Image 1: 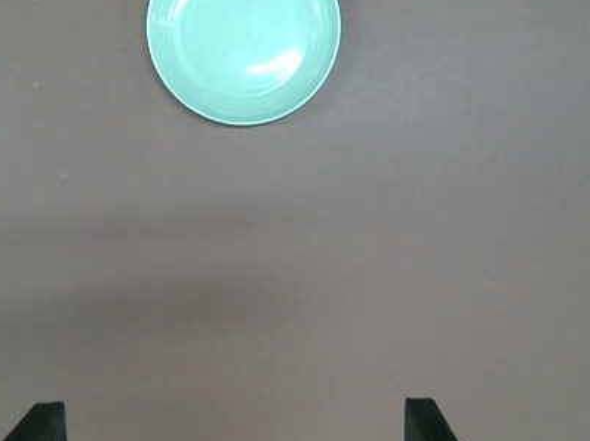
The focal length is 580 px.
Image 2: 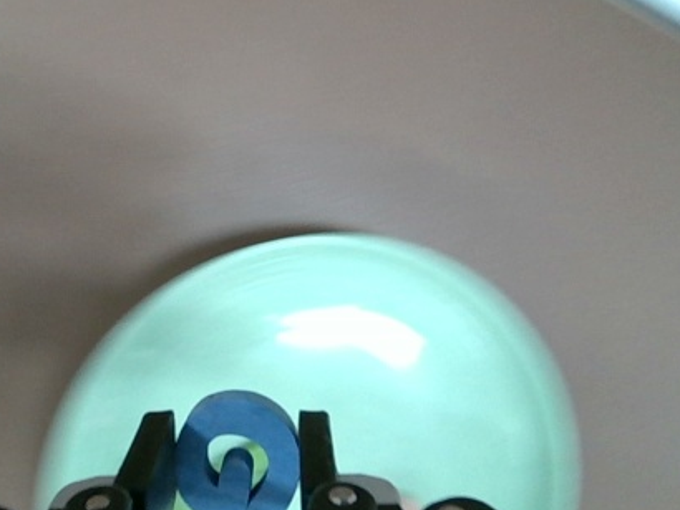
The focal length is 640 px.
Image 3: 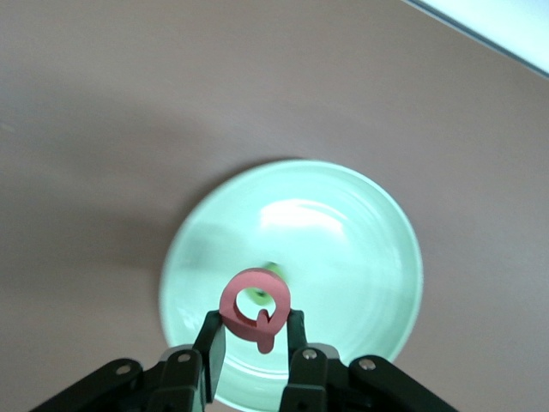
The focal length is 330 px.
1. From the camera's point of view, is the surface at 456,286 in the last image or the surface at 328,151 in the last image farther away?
The surface at 456,286 in the last image.
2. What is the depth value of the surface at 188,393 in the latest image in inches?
3.5 inches.
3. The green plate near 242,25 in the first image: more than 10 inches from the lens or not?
Yes.
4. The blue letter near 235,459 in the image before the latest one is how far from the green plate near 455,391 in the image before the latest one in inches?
5.3 inches.
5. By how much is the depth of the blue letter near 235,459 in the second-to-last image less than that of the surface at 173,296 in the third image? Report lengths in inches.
3.2 inches.
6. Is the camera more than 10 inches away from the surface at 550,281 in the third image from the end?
Yes.
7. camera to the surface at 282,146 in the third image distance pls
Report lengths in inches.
9.8 inches.
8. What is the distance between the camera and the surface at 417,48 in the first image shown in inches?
23.8 inches.
